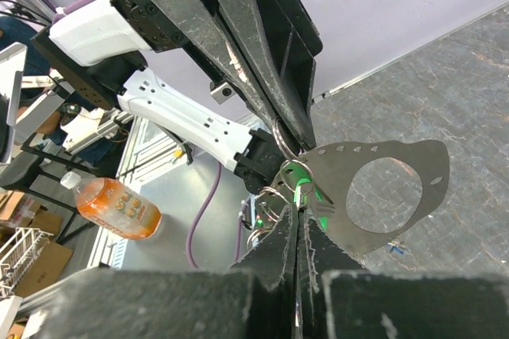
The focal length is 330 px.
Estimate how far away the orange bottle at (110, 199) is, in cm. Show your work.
Actual size: about 9.1 cm
Edge pixels: (98, 224), (120, 182)
Apparent size = sqrt((120 - 98)^2 + (224 - 182)^2) = 47 px
Distance from the camera = focal length * actual size / apparent size = 330 * 9.1 / 47 = 63.9 cm
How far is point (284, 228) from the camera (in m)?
0.11
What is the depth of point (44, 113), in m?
0.64
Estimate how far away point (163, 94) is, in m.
0.48
